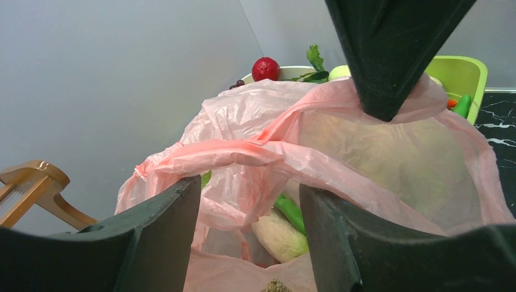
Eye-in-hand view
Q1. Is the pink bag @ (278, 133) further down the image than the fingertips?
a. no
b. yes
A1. a.

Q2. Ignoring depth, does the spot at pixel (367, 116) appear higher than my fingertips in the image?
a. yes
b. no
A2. a.

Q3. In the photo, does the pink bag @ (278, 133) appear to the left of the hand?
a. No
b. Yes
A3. a.

